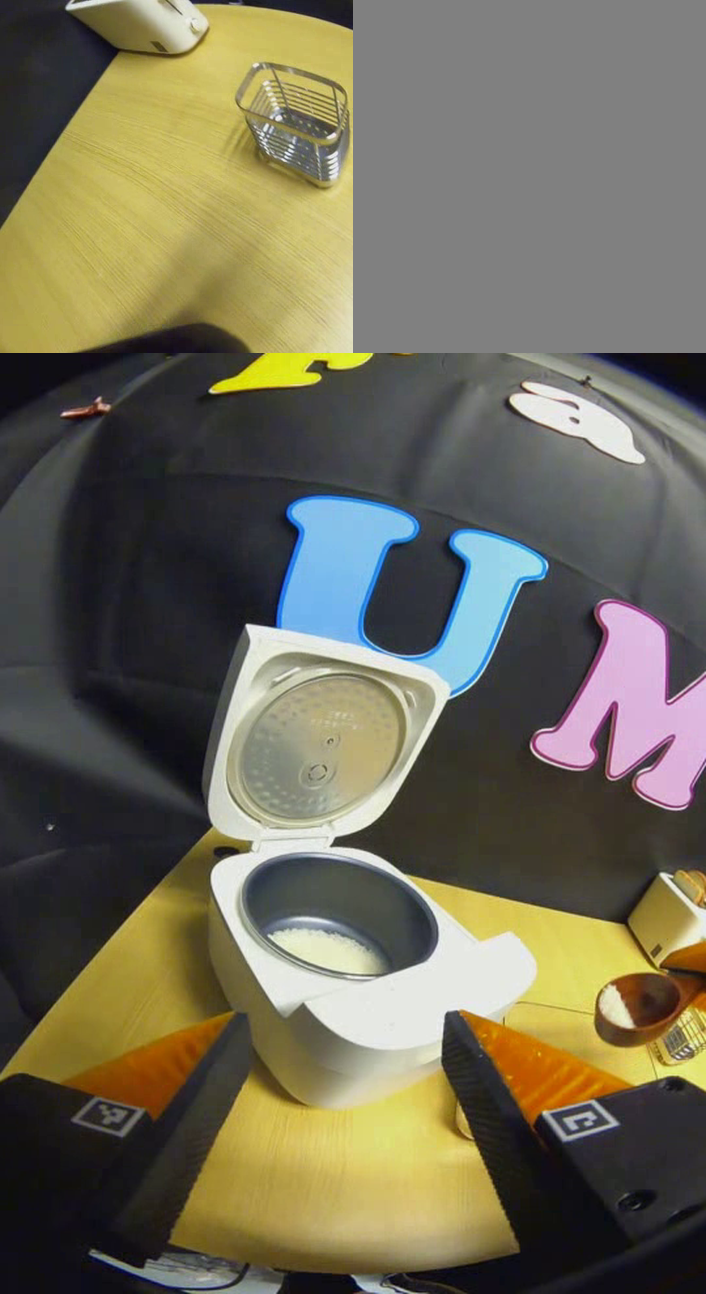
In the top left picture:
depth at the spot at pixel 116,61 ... 0.595 meters
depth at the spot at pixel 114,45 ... 0.570 meters
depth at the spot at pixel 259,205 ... 0.350 meters
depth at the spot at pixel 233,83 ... 0.443 meters
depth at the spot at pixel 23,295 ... 0.422 meters
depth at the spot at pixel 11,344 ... 0.378 meters
